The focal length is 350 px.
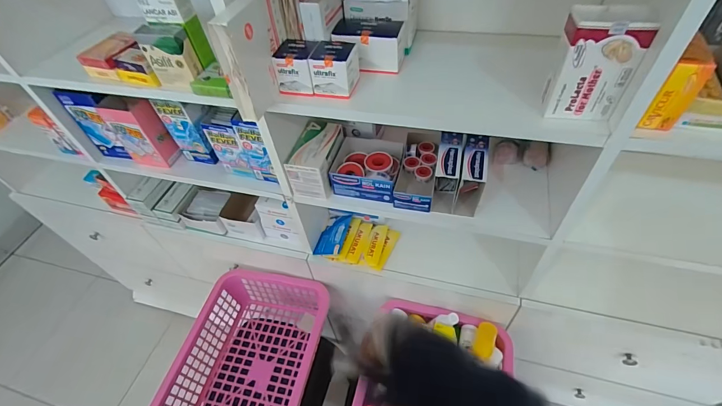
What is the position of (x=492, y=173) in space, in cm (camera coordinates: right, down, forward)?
(25.8, -5.8, 69.2)

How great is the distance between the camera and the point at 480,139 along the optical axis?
2.046 feet

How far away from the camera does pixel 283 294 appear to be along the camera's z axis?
99.0 cm

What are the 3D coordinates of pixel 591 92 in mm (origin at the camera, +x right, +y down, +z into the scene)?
(273, -130, 414)

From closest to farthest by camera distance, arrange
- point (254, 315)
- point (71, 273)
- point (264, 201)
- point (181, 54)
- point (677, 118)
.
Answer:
point (677, 118)
point (181, 54)
point (264, 201)
point (254, 315)
point (71, 273)

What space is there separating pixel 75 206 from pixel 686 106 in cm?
158.1

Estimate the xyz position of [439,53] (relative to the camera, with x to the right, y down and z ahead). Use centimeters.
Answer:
(13.8, -26.2, 61.8)

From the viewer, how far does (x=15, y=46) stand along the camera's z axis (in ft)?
2.120

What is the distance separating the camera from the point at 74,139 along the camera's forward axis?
0.780 meters

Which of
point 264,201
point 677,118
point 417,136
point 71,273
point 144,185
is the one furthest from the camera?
point 71,273

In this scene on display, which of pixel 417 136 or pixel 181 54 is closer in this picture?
pixel 181 54

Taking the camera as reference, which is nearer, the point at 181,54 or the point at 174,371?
the point at 181,54

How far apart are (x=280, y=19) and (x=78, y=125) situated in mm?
559

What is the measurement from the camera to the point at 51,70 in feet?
2.298

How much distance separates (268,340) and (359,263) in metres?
0.375

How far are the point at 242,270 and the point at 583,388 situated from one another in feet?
3.279

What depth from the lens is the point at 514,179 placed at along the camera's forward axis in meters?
0.674

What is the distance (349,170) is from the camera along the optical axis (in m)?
0.680

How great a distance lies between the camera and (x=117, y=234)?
135.8 centimetres

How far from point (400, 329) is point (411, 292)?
51.0 centimetres

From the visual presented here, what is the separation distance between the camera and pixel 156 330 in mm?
1468

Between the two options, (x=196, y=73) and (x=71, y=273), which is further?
(x=71, y=273)

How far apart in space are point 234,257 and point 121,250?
0.553 m
